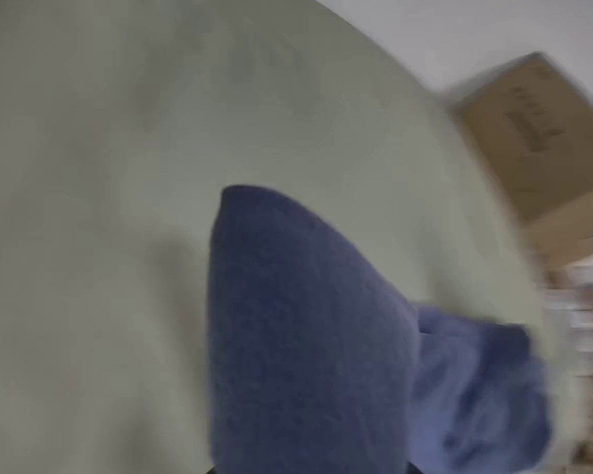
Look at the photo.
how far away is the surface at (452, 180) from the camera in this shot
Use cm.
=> 45 centimetres
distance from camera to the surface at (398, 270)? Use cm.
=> 23 centimetres
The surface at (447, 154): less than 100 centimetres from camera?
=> yes
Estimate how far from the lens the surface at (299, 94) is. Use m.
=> 0.29 metres
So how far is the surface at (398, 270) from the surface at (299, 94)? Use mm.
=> 204 millimetres
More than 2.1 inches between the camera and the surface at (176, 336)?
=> yes
